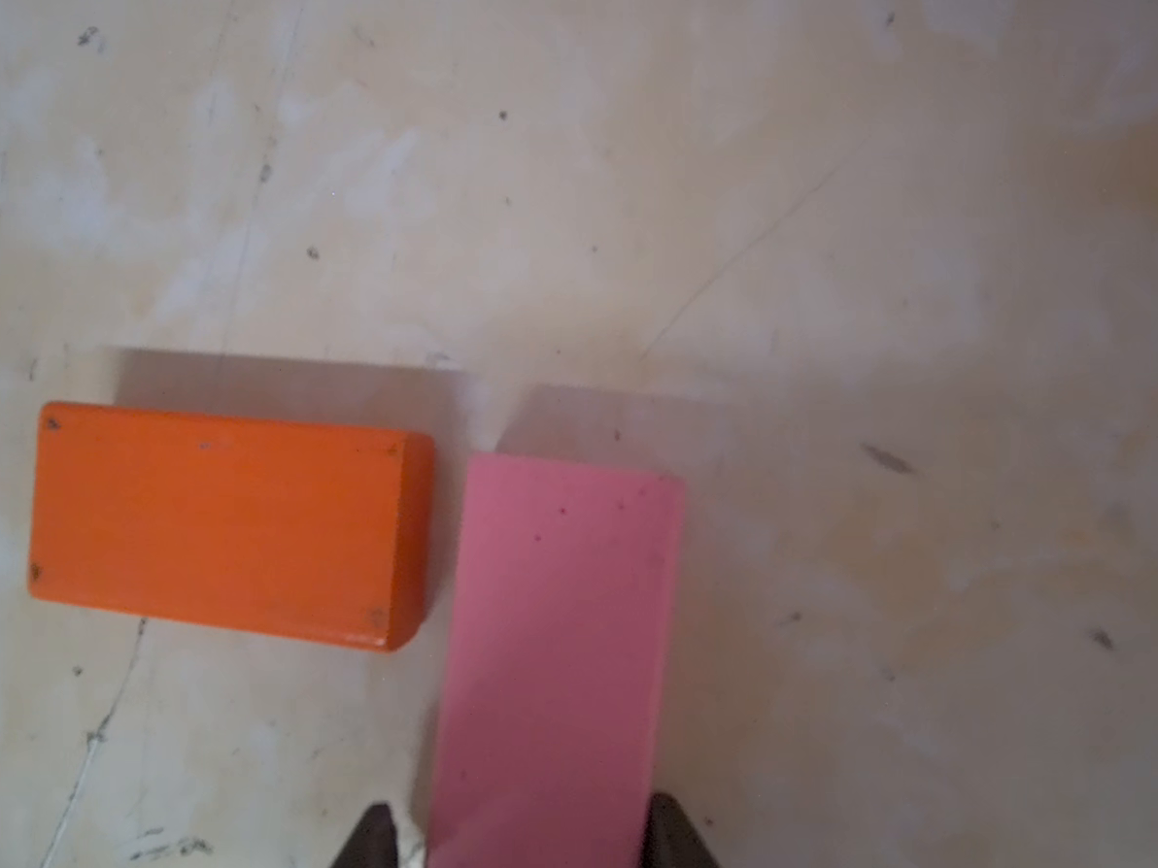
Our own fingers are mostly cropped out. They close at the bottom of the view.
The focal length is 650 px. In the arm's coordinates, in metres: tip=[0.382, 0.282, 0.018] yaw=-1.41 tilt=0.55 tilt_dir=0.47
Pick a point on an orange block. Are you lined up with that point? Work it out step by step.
Orange block: at (220, 522)
Where the gripper would land: (507, 851)
Error right in the image: about -0.040 m
Error up in the image: about 0.044 m
Image right, in the arm's axes = (cos(yaw), sin(yaw)) = (cos(-1.41), sin(-1.41)) = (0.160, -0.987)
Image up, in the arm's axes = (-sin(yaw), cos(yaw)) = (0.987, 0.160)
Move = error right * image right + error up * image up = -0.040 * (0.160, -0.987) + 0.044 * (0.987, 0.160) = (0.037, 0.047) m
New position = tip + move = (0.382, 0.282) + (0.037, 0.047) = (0.419, 0.329) m
Distance to move = sqrt(0.037^2 + 0.047^2) = 0.060 m
Lined up (within 0.02 m)? 0.060 >= 0.02, so no
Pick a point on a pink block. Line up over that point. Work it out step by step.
Pink block: at (549, 702)
Where the gripper would land: (507, 851)
Error right in the image: about 0.008 m
Error up in the image: about 0.023 m
Image right, in the arm's axes = (cos(yaw), sin(yaw)) = (cos(-1.41), sin(-1.41)) = (0.160, -0.987)
Image up, in the arm's axes = (-sin(yaw), cos(yaw)) = (0.987, 0.160)
Move = error right * image right + error up * image up = 0.008 * (0.160, -0.987) + 0.023 * (0.987, 0.160) = (0.024, -0.004) m
New position = tip + move = (0.382, 0.282) + (0.024, -0.004) = (0.406, 0.278) m
Distance to move = sqrt(0.024^2 + (-0.004)^2) = 0.024 m
Lined up already (within 0.02 m)? 0.024 >= 0.02, so no
